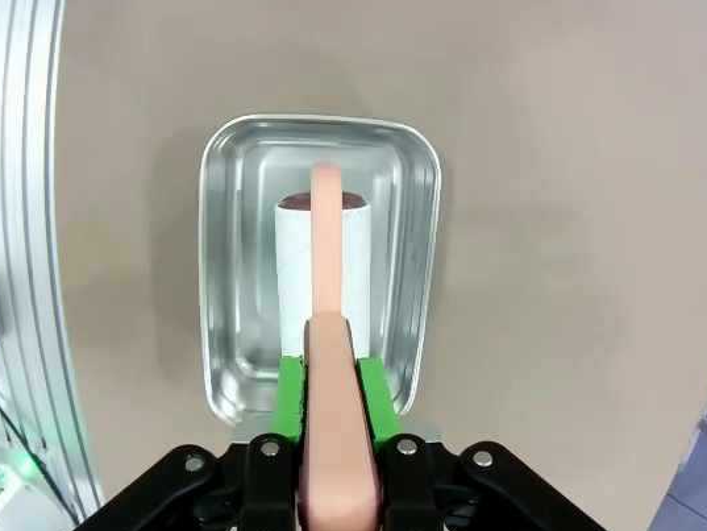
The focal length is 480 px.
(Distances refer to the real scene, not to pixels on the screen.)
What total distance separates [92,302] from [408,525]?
0.29m

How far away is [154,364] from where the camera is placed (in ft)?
1.04

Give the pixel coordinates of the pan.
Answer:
[225, 278]

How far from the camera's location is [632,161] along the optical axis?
31.9 cm

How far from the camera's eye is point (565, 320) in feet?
1.13

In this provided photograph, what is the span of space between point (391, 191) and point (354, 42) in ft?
0.33

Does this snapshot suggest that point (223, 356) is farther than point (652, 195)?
No

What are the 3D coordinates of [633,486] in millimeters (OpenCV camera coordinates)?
(299, 233, 409)

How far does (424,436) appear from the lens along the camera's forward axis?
0.12 m

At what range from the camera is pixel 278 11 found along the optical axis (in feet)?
0.89

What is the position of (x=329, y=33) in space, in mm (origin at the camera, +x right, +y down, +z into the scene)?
(-14, -146, 278)

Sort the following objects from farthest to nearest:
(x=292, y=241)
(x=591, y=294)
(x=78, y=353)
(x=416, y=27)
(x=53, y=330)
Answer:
1. (x=53, y=330)
2. (x=591, y=294)
3. (x=78, y=353)
4. (x=416, y=27)
5. (x=292, y=241)

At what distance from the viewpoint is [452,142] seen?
30.3 cm

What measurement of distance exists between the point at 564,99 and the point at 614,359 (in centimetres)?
21.7

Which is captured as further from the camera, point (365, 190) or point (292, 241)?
point (365, 190)

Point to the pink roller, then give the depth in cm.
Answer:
(327, 256), 18.7 cm

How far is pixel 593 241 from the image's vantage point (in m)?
0.33

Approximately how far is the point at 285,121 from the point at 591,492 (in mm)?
437

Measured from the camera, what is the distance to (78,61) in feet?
0.86
